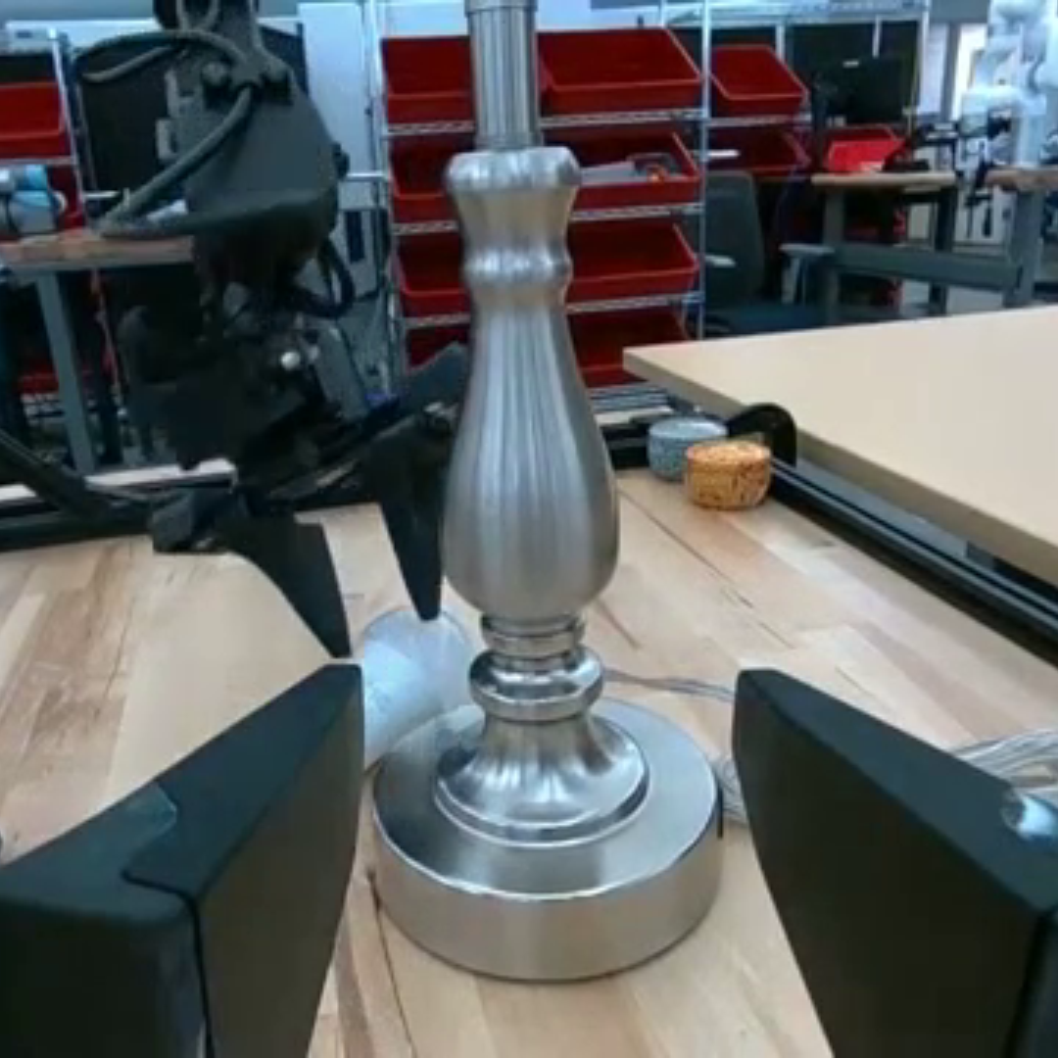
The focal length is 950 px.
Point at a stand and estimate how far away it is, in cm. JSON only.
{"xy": [518, 592], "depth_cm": 29.4}
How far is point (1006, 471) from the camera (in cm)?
67.6
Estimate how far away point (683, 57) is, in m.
3.38
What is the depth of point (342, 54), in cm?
349.1
